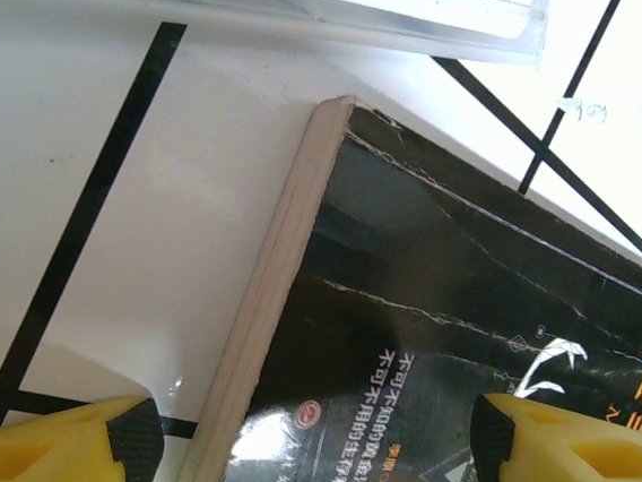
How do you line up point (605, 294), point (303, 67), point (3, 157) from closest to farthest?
point (3, 157), point (303, 67), point (605, 294)

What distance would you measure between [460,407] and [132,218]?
0.09 m

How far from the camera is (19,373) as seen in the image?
2.94 inches

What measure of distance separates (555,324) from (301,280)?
82 mm

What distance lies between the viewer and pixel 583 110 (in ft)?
0.43

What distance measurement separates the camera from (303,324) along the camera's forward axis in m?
0.08

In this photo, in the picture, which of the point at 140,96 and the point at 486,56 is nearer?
the point at 140,96

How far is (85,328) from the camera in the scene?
78 millimetres

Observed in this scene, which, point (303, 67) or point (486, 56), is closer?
point (303, 67)

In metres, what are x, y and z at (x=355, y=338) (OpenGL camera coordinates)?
(0.007, -0.020, -0.090)

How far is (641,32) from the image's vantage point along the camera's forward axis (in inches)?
5.32

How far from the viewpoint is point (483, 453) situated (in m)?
0.09

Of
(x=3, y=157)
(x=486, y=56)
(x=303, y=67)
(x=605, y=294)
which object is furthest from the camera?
(x=605, y=294)

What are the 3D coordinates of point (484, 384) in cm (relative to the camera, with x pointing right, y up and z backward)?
(4.1, -3.6, -11.4)

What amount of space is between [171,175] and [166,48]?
0.070 feet

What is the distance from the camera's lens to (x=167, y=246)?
3.23 inches

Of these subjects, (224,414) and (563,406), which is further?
(563,406)

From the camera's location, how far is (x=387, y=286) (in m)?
0.09

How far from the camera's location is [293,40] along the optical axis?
85 millimetres

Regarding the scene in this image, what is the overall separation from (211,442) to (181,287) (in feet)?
0.10

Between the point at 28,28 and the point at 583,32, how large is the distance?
130 millimetres

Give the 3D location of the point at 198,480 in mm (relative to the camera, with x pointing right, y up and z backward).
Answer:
(-25, -48, -87)

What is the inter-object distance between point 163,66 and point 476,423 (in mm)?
91
